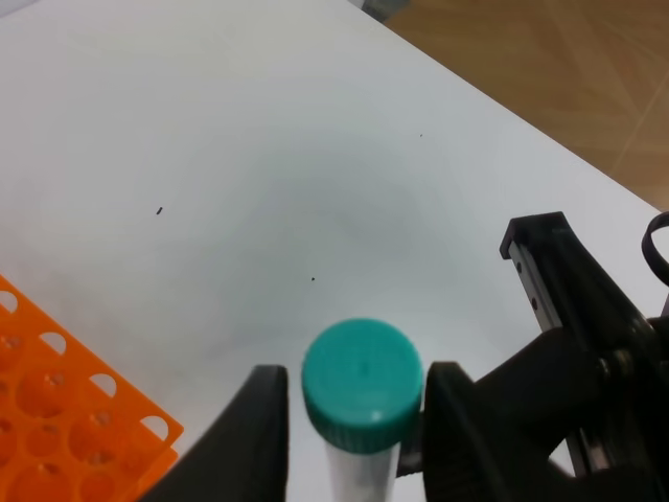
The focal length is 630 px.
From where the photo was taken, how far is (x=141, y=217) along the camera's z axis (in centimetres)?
38.3

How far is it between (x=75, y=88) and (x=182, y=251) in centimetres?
14.9

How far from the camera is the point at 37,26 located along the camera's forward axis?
458mm

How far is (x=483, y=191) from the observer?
1.479ft

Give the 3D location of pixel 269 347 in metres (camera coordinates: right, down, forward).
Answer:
(-0.036, 0.056, 0.352)

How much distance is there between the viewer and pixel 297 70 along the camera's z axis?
1.585 feet

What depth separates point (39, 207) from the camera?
374 mm

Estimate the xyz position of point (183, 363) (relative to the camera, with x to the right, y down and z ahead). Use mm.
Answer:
(-80, 62, 337)

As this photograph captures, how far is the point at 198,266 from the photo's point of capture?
37.2cm

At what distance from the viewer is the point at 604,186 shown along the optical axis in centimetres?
47.7

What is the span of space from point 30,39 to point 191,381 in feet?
0.924

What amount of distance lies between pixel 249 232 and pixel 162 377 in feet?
0.341

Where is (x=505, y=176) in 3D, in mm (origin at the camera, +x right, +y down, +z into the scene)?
(124, -51, 463)

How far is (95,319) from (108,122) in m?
0.144

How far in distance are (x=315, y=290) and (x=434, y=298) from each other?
2.96 inches

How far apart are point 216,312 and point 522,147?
0.874 feet

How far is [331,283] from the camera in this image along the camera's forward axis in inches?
15.11

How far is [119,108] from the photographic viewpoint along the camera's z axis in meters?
0.428
